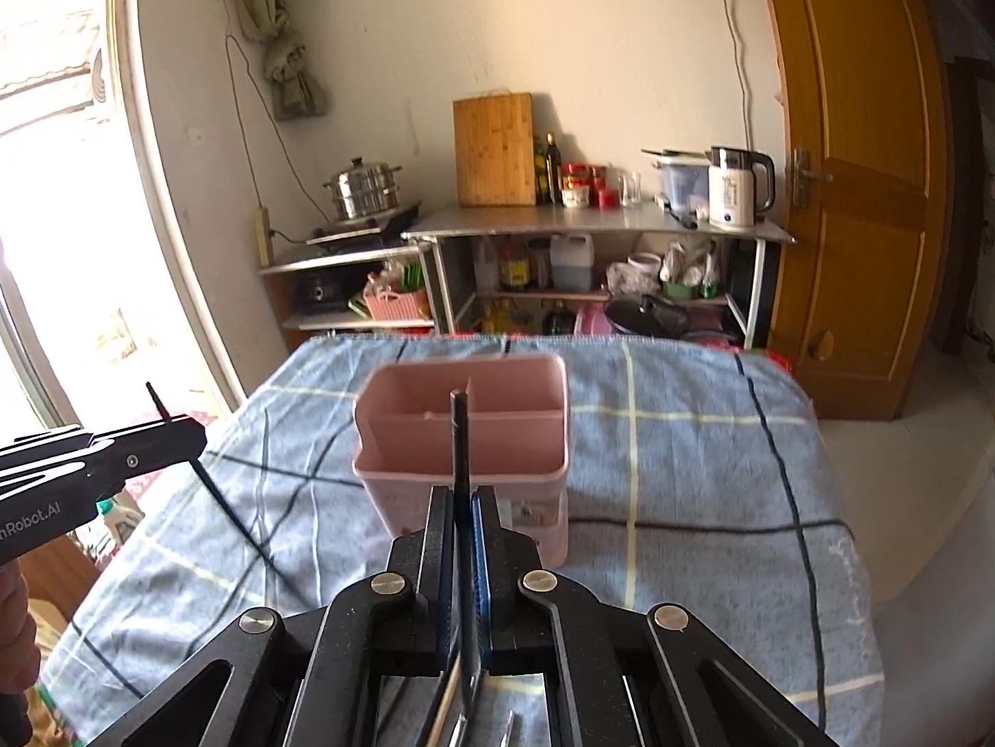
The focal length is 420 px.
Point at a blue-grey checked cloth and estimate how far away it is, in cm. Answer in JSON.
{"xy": [705, 501], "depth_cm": 32.0}
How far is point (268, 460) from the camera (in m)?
0.472
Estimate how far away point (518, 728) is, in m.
0.205
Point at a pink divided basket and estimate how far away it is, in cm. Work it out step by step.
Position in the image: (519, 420)
Edge pixels: (354, 461), (568, 461)
Span in the image = 568 − 354 = 214 px
Real span ≈ 15.3 cm
Distance = focal length × real span ÷ span in the image = 420 × 15.3 ÷ 214 = 30.0 cm
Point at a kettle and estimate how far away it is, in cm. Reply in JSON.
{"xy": [732, 179], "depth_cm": 84.7}
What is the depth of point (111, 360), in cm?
296.6
